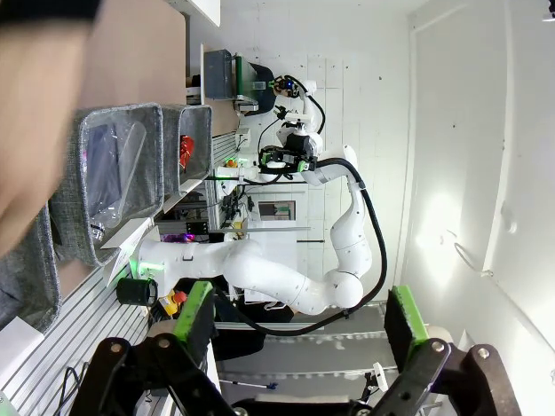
Operator: Compared with pixel (155,91), is pixel (244,229) farther from the camera?
Robot: Yes.
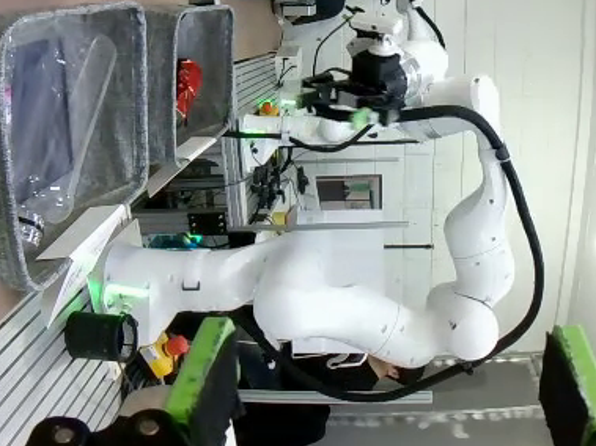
Operator: Compared with pixel (239,228), is pixel (51,211) farther from the camera?
Robot: No.
